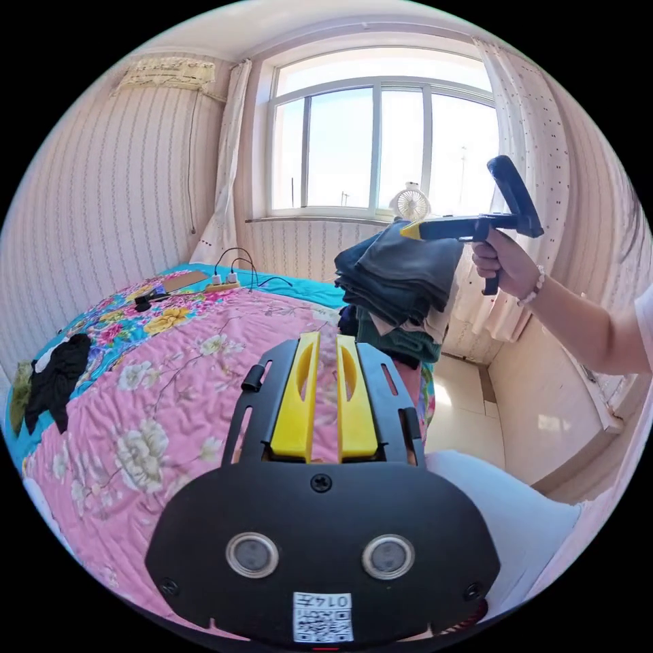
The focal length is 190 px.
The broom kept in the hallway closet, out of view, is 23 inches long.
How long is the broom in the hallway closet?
The broom in the hallway closet is 23 inches long.

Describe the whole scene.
A bright bedroom is seen through a fisheye lens, with a floral-covered bed, a stack of folded dark clothes and a large window with light curtains. A black gripper with yellow jaws is in the foreground, and a person's hand on the right holds a similar device. A small white fan sits by the window, and a power strip with cords lies on the bed.

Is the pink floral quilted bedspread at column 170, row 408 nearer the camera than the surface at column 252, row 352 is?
Yep

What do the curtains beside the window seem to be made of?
The curtains seem to be made of fabric.

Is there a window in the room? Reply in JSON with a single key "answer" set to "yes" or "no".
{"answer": "yes"}

